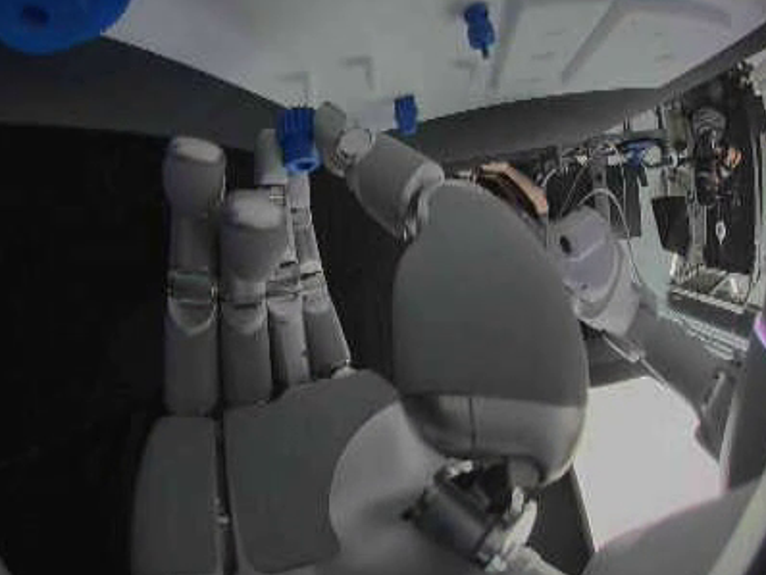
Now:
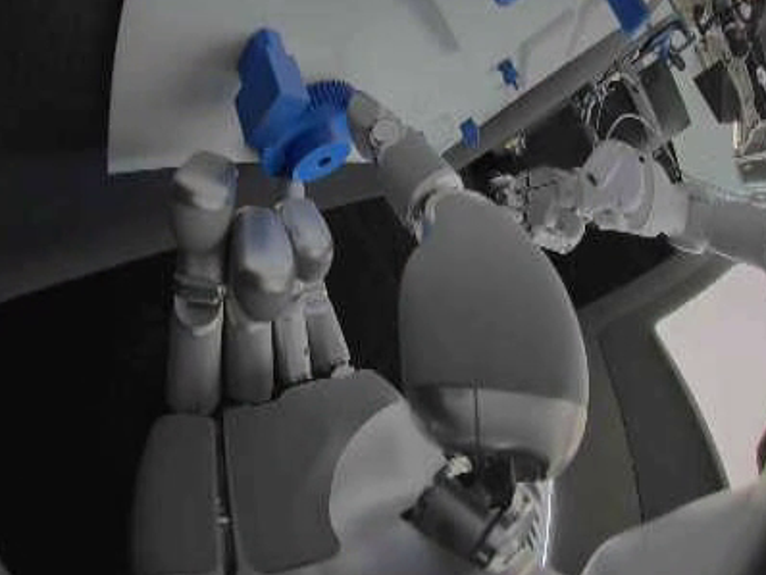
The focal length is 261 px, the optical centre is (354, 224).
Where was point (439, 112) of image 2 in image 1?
[355, 47]
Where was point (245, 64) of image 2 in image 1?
moved
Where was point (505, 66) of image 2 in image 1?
[476, 12]
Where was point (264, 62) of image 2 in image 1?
moved
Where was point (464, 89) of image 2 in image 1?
[400, 20]
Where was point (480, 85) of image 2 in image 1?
[429, 33]
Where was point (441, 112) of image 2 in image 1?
[358, 49]
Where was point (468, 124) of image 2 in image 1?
[406, 100]
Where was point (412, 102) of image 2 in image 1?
out of view
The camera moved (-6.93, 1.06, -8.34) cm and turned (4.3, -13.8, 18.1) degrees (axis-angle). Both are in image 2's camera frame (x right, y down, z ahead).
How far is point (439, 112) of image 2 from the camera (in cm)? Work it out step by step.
In image 1: (355, 47)
Lens distortion: too large to triangulate
Estimated depth: about 22.5 cm
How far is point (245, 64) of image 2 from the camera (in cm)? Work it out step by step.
In image 1: it moved, so can't triangulate
Estimated depth: about 7.6 cm
